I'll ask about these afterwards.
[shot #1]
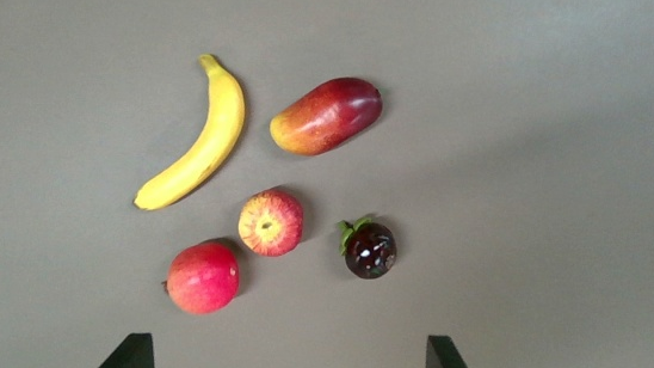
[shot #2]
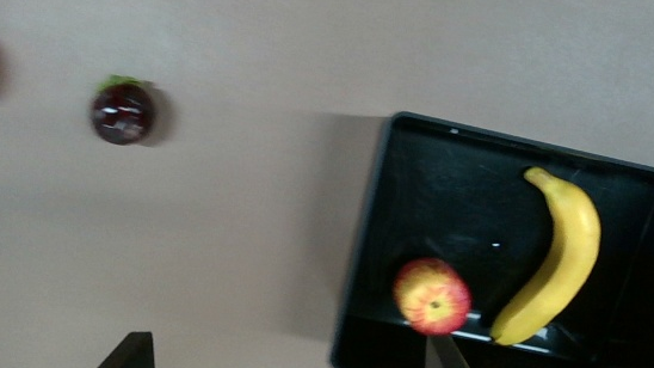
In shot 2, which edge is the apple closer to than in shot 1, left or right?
right
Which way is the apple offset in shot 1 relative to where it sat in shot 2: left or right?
left
